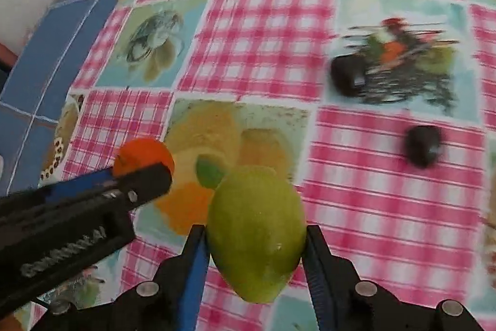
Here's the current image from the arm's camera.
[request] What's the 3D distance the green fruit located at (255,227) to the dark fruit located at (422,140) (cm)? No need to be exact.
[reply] 12
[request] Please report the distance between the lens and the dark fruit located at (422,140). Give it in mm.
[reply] 155
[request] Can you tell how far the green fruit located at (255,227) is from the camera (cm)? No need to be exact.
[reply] 10
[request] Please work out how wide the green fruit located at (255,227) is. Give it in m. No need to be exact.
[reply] 0.04
